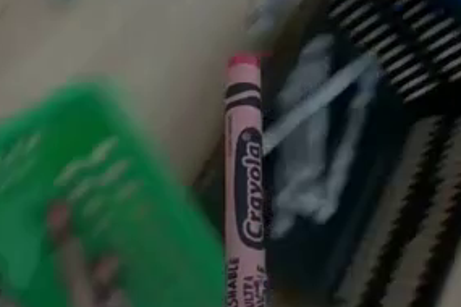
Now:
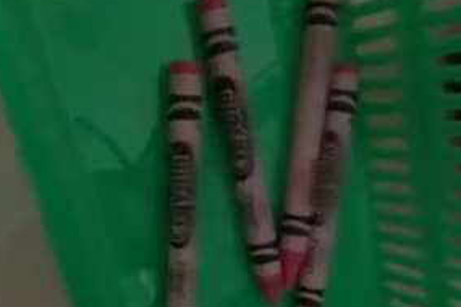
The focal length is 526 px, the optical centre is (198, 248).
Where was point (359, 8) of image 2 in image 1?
[94, 220]
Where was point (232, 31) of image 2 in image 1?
[1, 279]
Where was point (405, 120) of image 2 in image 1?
[161, 289]
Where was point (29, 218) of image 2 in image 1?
out of view
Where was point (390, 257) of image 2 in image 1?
out of view
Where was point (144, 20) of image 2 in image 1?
out of view
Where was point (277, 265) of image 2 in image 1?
out of view
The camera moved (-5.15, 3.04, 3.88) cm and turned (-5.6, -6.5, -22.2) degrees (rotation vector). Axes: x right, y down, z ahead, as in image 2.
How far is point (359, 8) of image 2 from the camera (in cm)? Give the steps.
In image 1: (94, 220)
Lens distortion: small
With the camera's turn undone = (94, 220) rotated by (5.6, 6.5, 22.2) degrees = (181, 144)
Shift in x = 181 - 359 = -178 px
Pixels from centre = 181 - 198 = -17 px
Depth = (focal length * move right - pixels from centre * move ahead) / shift = (526 * (-5.15) - (-17) * 3.88) / (-178) = (-2708.9 - (-65.96)) / (-178) = -2642.94 / (-178) = 14.8 cm
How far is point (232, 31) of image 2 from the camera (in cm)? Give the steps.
In image 1: (1, 279)
Lens distortion: small
With the camera's turn undone = (1, 279) rotated by (5.6, 6.5, 22.2) degrees = (77, 165)
Shift in x = 77 - 232 = -155 px
Pixels from centre = 77 - 198 = -121 px
Depth = (focal length * move right - pixels from centre * move ahead) / shift = (526 * (-5.15) - (-121) * 3.88) / (-155) = (-2708.9 - (-469.48)) / (-155) = -2239.42 / (-155) = 14.4 cm
